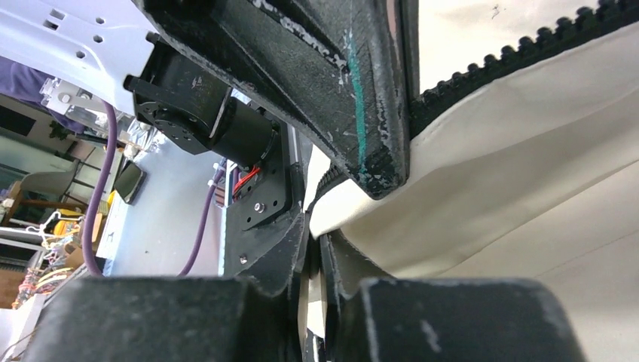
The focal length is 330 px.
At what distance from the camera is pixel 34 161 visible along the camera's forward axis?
415.7 centimetres

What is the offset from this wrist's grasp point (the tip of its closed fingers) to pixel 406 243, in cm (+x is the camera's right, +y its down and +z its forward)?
(4.9, 1.6, 2.6)

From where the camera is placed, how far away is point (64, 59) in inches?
9.96

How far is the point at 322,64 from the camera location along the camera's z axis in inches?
3.05

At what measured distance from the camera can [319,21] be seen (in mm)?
72

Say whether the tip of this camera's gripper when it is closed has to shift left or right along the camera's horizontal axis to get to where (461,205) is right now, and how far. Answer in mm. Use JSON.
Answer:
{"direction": "right", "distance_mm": 75}

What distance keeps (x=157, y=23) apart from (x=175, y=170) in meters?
0.526

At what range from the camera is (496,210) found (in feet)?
0.545

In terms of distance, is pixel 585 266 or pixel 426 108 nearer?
pixel 426 108

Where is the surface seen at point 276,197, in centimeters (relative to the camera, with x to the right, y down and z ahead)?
(-4.0, 1.5, 32.0)

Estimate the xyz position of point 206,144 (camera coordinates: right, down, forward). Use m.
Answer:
(-0.106, -0.036, 0.310)

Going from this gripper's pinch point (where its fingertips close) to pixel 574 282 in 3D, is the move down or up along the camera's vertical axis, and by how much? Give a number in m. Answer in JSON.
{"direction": "down", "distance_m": 0.028}

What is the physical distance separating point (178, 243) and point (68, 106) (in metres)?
0.379

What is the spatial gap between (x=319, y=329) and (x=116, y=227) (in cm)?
60.3

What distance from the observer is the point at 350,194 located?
0.097m

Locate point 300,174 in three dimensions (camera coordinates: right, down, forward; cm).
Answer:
(-1.7, -0.8, 32.5)

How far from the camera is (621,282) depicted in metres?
0.134

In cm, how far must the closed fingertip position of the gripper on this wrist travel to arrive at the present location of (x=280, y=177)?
18.4

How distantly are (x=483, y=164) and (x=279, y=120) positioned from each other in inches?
10.16

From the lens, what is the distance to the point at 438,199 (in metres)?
0.164

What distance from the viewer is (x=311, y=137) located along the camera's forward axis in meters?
0.090

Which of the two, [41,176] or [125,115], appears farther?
[41,176]

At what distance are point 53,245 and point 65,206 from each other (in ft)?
5.865

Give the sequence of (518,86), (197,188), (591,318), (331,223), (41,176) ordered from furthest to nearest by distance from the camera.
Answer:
1. (41,176)
2. (197,188)
3. (591,318)
4. (331,223)
5. (518,86)

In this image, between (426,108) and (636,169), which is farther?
(636,169)

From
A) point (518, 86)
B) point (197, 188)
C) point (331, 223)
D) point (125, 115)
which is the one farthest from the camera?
point (125, 115)

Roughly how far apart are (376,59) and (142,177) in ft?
2.282
